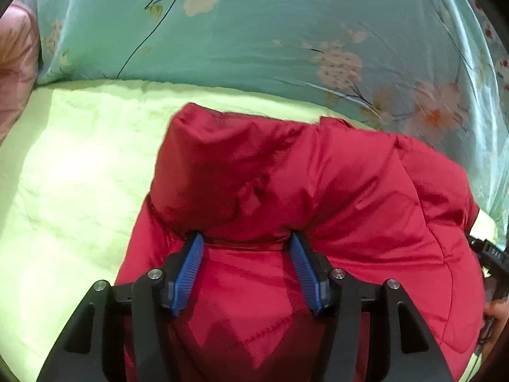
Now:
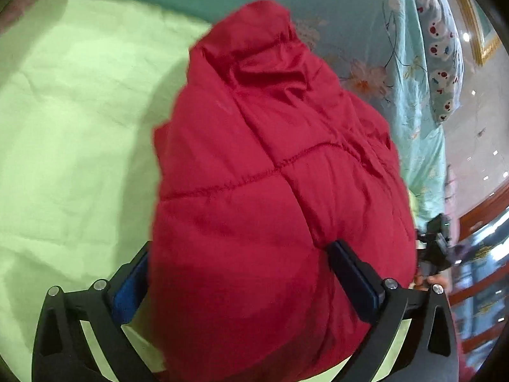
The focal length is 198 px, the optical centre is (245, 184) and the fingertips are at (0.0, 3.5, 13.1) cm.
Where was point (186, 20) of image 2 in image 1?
[170, 93]
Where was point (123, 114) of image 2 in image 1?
[101, 254]
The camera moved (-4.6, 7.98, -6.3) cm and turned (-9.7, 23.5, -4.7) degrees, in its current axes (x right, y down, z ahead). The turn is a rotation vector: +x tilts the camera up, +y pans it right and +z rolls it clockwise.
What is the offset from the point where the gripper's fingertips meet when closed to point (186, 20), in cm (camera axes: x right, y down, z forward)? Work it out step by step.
Match in image 1: (170, 93)
Lens distortion: too large to triangulate
Depth by eye ≈ 17.0 cm
Right of the camera ≈ -7.2 cm
Down from the camera ≈ -19.9 cm
From the fingertips = (right, down, depth) - fingertips = (-7.2, -19.9, 17.0) - (0.0, 3.5, 13.1) = (-7.2, -23.4, 3.9) cm
Between the fingers? no
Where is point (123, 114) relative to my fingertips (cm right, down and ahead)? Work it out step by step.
Match in image 1: (101, 254)
Lens distortion: too large to triangulate
Depth by eye ≈ 11.9 cm
Right of the camera ≈ -9.1 cm
Down from the camera ≈ -5.2 cm
From the fingertips = (right, down, depth) - fingertips = (-9.1, -5.2, 11.9) - (0.0, 3.5, 13.1) = (-9.1, -8.7, -1.2) cm
Between the fingers? no
